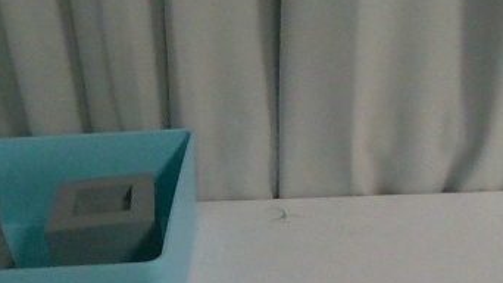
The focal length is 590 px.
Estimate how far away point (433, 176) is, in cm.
67.6
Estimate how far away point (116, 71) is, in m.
0.583
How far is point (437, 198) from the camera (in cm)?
67.2
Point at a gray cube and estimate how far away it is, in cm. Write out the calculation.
Location: (100, 223)
Endpoints: (46, 226), (155, 215)
Apparent size = sqrt((155 - 46)^2 + (226 - 215)^2) = 110 px
Actual size: about 8.8 cm
Distance from the camera = focal length * actual size / apparent size = 590 * 8.8 / 110 = 47.2 cm
